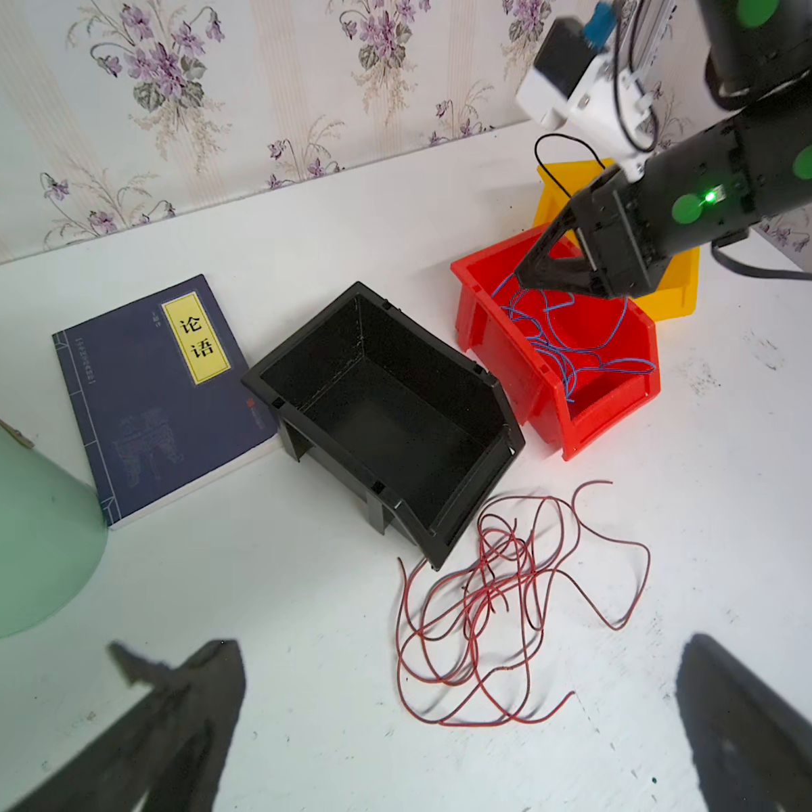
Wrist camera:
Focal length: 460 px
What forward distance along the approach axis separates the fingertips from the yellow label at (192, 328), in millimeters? It's 328 mm.
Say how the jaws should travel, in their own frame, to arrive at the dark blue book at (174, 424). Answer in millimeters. It's 228 mm left, 92 mm down and 253 mm forward in the gripper's frame.
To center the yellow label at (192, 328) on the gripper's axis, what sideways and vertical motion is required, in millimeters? In the gripper frame, pointing the fingers straight at the yellow label at (192, 328) calls for a shift of 240 mm left and 42 mm down.
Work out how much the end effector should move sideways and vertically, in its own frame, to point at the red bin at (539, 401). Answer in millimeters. To center the red bin at (539, 401) on the tool axis, the gripper moves 64 mm right and 81 mm down.
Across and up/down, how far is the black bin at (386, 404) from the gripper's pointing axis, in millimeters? Aligning the claw with the black bin at (386, 404) in the gripper frame takes 67 mm left and 97 mm down.
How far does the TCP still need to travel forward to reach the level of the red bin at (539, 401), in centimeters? 27.0 cm from the fingertips.
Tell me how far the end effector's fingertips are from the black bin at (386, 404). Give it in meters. It measures 0.319 m.
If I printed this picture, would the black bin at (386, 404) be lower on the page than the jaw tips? No.
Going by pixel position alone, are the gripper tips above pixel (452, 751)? Yes.
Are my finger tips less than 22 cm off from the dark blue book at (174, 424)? no
